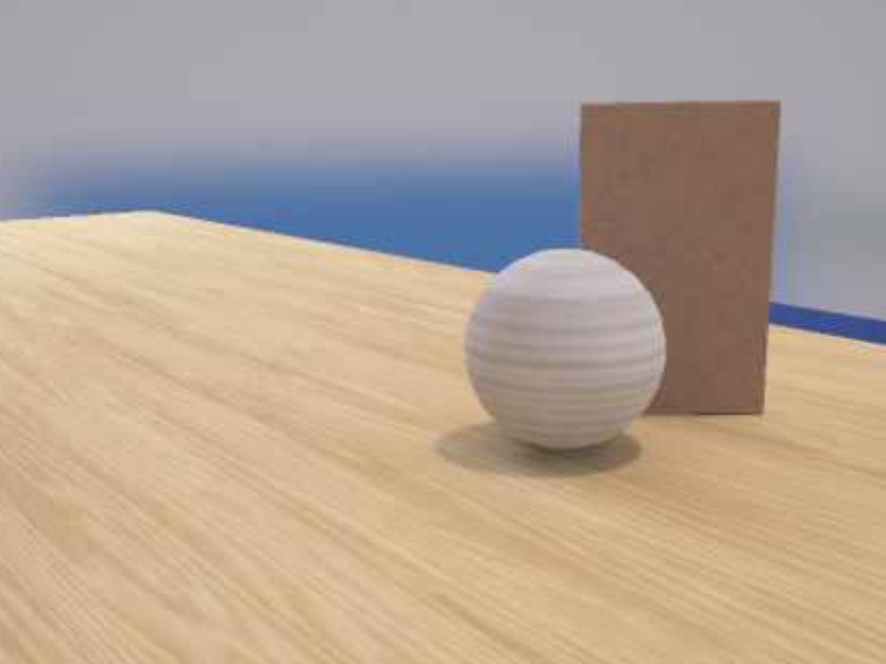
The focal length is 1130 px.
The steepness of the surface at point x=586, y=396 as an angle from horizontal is 75°.
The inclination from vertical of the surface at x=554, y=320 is 27°.
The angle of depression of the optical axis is 11°.
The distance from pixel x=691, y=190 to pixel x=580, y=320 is 0.09 m.
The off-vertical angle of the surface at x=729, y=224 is 0°.
